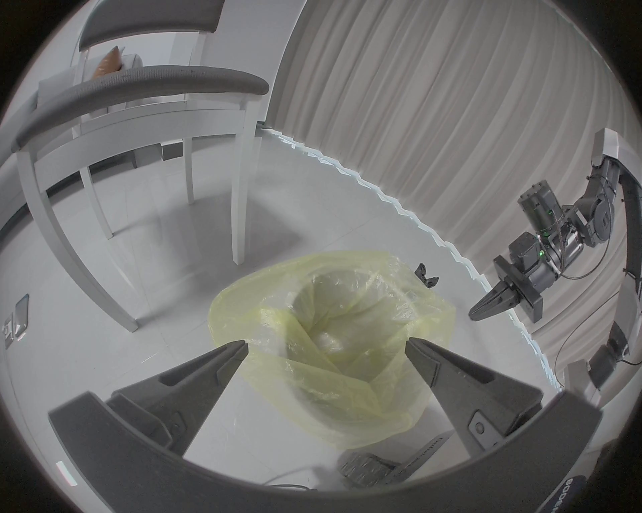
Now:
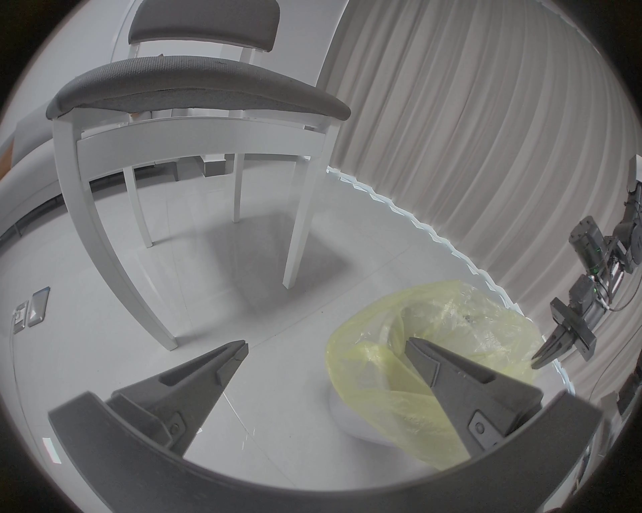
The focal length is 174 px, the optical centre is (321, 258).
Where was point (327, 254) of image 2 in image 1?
[281, 229]
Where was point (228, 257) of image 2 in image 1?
[182, 238]
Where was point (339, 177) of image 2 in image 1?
[305, 151]
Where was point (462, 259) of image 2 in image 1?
[428, 232]
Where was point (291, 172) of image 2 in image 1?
[253, 149]
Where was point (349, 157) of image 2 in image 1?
[313, 131]
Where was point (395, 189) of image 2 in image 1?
[362, 162]
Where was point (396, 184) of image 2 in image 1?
[363, 157]
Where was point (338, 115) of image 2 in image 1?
[255, 91]
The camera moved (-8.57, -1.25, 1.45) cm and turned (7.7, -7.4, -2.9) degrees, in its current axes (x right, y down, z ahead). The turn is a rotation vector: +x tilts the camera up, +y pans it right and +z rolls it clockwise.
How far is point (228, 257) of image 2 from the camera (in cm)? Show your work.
Match in image 1: (182, 238)
Lens distortion: too large to triangulate
Depth by eye ≈ 50.1 cm
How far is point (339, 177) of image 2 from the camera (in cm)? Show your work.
Match in image 1: (305, 151)
Lens distortion: too large to triangulate
Depth by eye ≈ 163.9 cm
